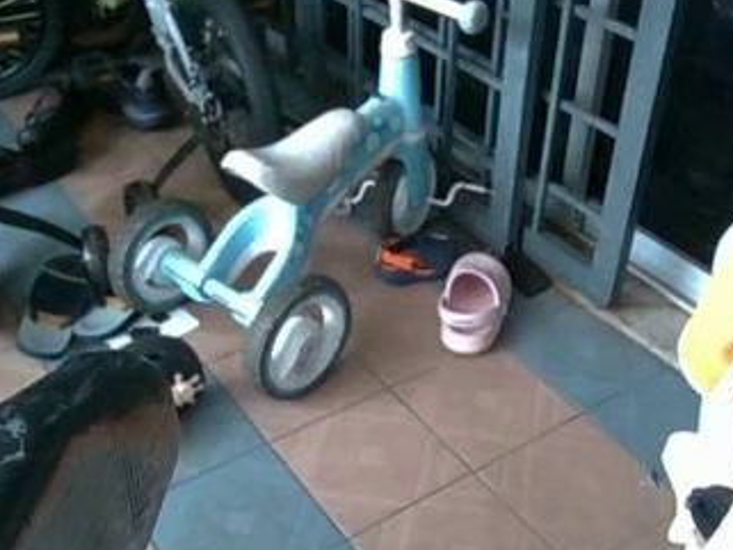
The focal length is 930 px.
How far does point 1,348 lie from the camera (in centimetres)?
131.3

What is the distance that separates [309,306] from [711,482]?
86.3 centimetres

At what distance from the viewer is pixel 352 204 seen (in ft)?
4.87

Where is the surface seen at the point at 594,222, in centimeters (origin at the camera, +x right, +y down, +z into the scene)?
(33.0, -7.5, 133.6)

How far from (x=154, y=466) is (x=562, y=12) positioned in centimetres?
122.5

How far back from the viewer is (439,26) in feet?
4.70

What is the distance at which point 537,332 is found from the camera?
1.31 meters

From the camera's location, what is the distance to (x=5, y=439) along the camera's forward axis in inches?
2.84

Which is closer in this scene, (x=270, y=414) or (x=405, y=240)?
(x=270, y=414)

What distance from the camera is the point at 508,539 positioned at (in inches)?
40.62

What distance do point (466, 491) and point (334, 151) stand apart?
47.8 centimetres

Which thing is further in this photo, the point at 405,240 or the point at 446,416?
the point at 405,240

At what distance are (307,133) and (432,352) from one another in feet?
1.12

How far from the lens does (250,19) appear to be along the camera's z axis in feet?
4.51

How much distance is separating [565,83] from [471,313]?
13.35 inches

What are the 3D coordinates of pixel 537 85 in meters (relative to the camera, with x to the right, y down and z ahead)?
(0.237, -0.260, 1.293)

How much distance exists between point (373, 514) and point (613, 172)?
549 millimetres

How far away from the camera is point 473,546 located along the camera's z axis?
102.7 centimetres

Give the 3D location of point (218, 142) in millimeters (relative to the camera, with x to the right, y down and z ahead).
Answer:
(-236, -211, 1527)

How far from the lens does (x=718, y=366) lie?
393 millimetres
